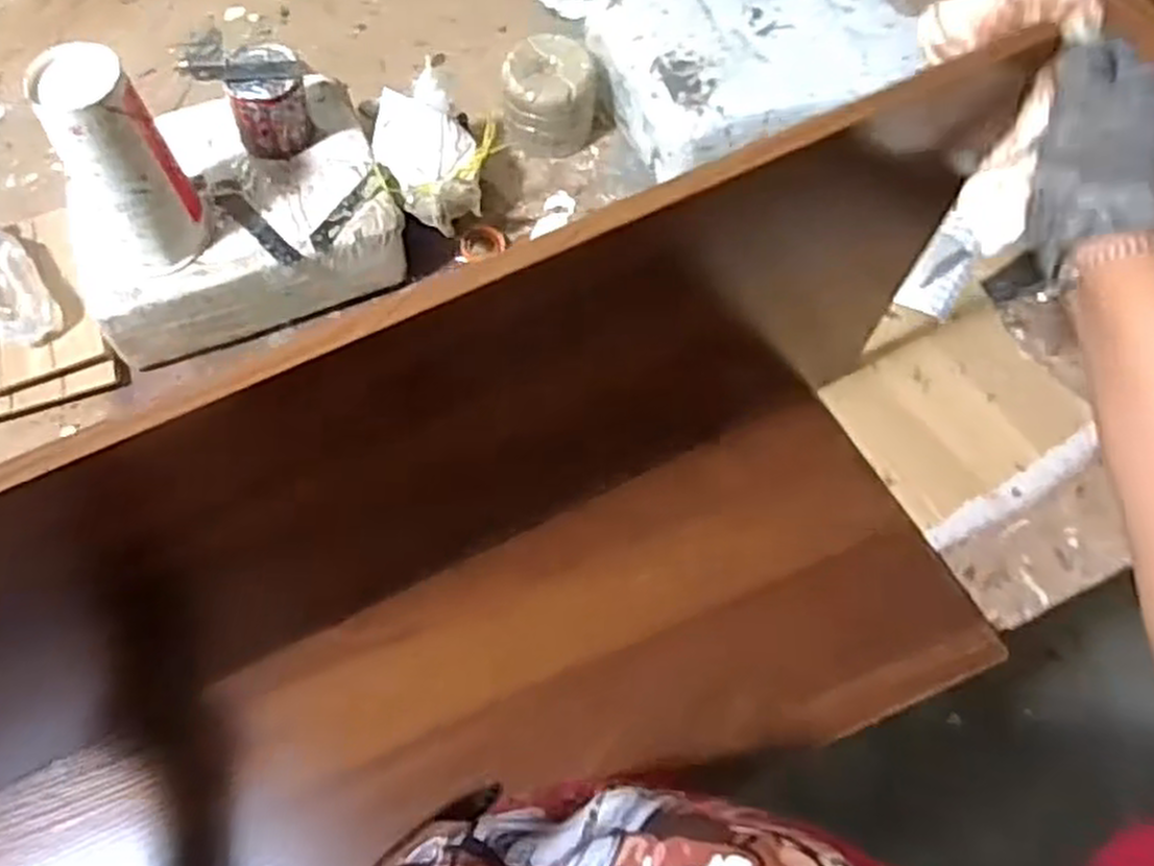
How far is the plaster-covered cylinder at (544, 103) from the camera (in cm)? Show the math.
Opposite edges: (550, 33), (550, 158)
True size ≈ 12.3 cm
Size in the image = 158 - 33 = 125 px
Focal length ≈ 830 px
Distance from the camera = focal length × true size / size in the image = 830 × 12.3 / 125 = 81.7 cm
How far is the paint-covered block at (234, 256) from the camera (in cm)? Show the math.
Opposite edges: (77, 284), (383, 181)
True size ≈ 28.6 cm
Size in the image = √((383 - 77)² + (284 - 181)²) = 323 px
Distance from the camera = focal length × true size / size in the image = 830 × 28.6 / 323 = 73.5 cm
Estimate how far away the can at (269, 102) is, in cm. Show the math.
Opposite edges: (270, 43), (270, 160)
True size ≈ 9.8 cm
Size in the image = 160 - 43 = 117 px
Distance from the camera = focal length × true size / size in the image = 830 × 9.8 / 117 = 69.5 cm
